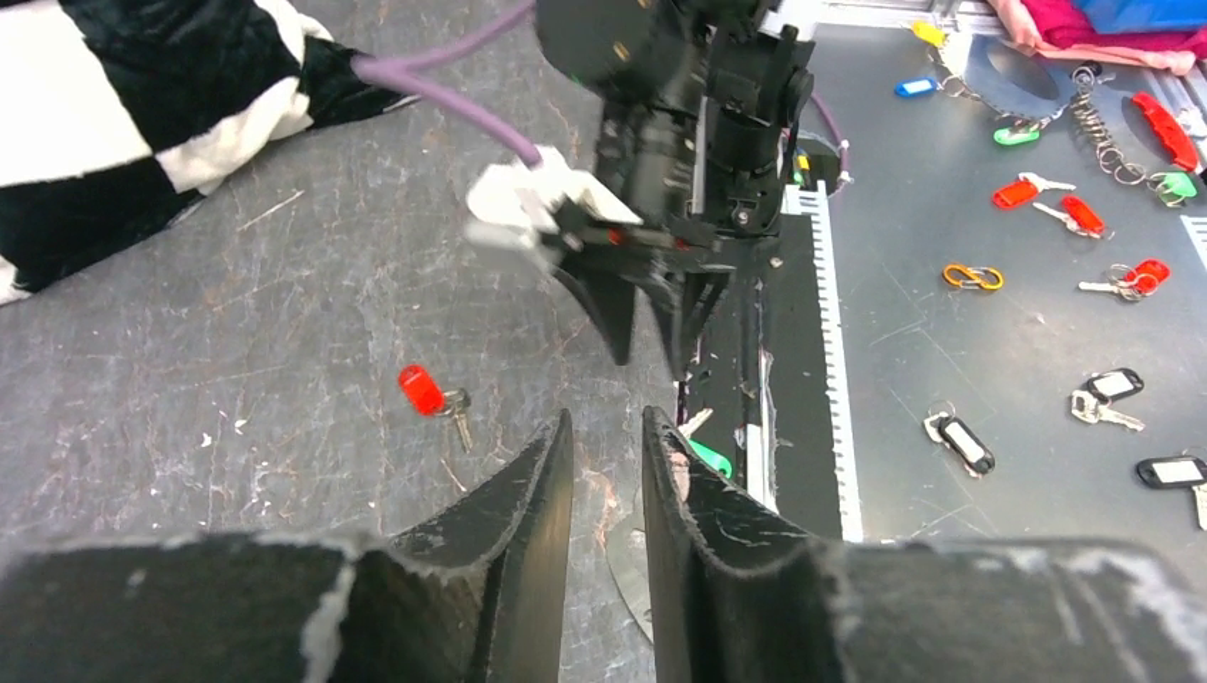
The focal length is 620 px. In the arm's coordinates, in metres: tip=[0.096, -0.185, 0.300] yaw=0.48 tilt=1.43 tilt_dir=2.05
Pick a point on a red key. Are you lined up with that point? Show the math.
Red key: at (416, 383)
Where the gripper would land, going straight down: (620, 607)
Gap right in the picture ≈ -0.156 m
Gap up in the picture ≈ 0.161 m
Picture right, in the arm's axes = (cos(yaw), sin(yaw)) = (cos(0.48), sin(0.48)) = (0.887, 0.462)
Picture up, in the arm's axes = (-sin(yaw), cos(yaw)) = (-0.462, 0.887)
Move = gap right * picture right + gap up * picture up = -0.156 * (0.887, 0.462) + 0.161 * (-0.462, 0.887) = (-0.213, 0.071) m
Goal = tip + move = (0.096, -0.185) + (-0.213, 0.071) = (-0.117, -0.114) m
Distance to move = sqrt((-0.213)^2 + 0.071^2) = 0.225 m
Lined up (within 0.02 m)? 0.225 >= 0.02, so no
